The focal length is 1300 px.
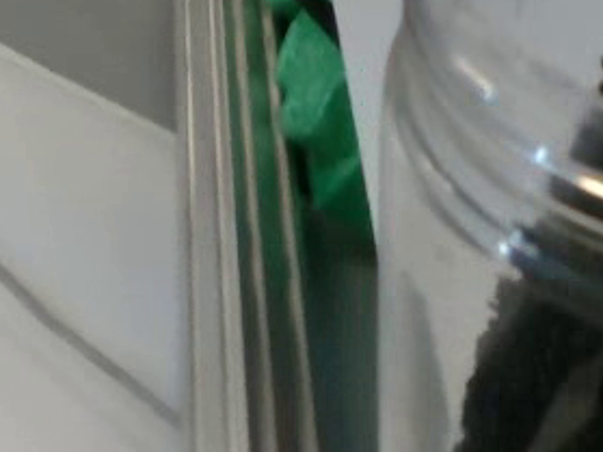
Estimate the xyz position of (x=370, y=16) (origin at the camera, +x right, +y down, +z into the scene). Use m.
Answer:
(0.039, -0.118, 0.744)

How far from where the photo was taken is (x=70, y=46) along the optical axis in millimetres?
942

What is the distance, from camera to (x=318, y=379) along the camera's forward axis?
30.28 inches

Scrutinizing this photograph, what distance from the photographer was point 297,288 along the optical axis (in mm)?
797

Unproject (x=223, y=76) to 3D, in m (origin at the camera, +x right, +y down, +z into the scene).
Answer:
(-0.054, -0.103, 0.919)

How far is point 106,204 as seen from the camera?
2.820ft

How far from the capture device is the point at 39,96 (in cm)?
88.5

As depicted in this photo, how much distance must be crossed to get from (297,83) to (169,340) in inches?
8.31

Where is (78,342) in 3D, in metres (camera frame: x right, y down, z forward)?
(-0.130, 0.068, 0.763)

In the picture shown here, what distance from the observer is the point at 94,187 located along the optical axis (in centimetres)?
86.3

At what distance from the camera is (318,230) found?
3.056 ft

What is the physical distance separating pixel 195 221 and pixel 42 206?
9.7cm

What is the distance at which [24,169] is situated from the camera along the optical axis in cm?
83.1

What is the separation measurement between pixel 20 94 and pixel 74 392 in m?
0.231

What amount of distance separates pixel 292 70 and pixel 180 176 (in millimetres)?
108

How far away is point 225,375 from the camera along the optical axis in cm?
72.8

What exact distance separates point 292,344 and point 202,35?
1.003 ft
